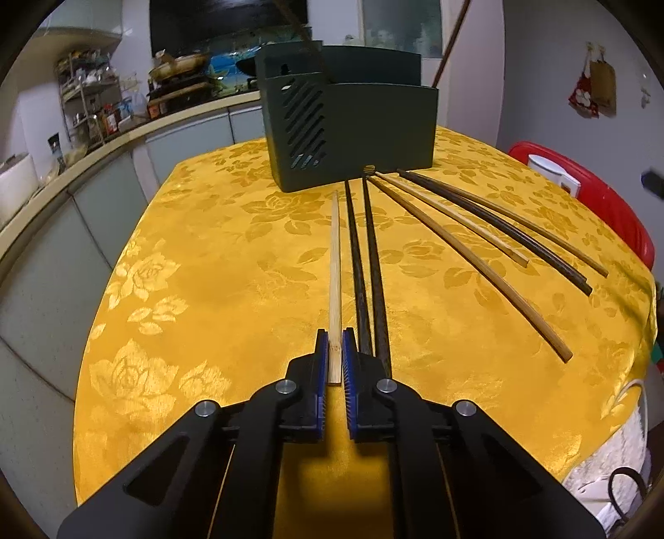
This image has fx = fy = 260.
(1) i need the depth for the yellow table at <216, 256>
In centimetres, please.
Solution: Around 19.2 cm
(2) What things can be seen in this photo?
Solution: Light and dark chopsticks, a dark green holder, a black gripper, a red chair, a white cup, kitchen cabinets and a rack of kitchen items.
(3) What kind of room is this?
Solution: A kitchen.
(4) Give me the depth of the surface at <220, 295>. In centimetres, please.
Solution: Around 16.1 cm
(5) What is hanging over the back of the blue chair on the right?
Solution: The chair is red, not blue.
